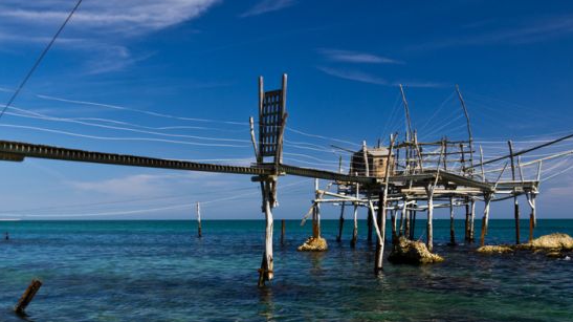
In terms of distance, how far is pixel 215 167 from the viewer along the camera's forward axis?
23010mm

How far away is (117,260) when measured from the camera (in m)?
40.2

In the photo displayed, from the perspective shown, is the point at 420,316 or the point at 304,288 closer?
the point at 420,316

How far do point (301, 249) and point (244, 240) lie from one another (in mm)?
27031

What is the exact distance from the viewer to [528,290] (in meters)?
24.5

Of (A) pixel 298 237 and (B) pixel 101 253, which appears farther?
(A) pixel 298 237

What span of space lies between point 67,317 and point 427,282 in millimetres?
16735

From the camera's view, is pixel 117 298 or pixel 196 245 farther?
pixel 196 245

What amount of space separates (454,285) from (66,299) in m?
17.5

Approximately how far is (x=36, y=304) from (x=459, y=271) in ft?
74.5

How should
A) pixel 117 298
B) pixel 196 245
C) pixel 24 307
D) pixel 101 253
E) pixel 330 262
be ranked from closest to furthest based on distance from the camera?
1. pixel 24 307
2. pixel 117 298
3. pixel 330 262
4. pixel 101 253
5. pixel 196 245

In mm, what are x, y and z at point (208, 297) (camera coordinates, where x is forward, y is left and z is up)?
(21998, 3309, -5788)

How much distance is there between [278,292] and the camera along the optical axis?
23.3 metres

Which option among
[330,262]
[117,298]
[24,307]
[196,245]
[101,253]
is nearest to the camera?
[24,307]

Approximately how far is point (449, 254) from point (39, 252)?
38620 millimetres

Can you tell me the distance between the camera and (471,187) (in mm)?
46997

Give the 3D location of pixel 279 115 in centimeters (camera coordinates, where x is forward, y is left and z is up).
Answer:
(2365, 35, 205)

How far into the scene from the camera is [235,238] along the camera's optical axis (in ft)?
260

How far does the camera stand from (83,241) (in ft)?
240

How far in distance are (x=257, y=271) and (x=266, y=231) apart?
25.9ft

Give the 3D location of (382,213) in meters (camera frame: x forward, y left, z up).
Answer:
(31.38, -5.67, -3.10)

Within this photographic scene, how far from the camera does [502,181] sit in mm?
48022

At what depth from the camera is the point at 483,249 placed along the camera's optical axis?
143 ft
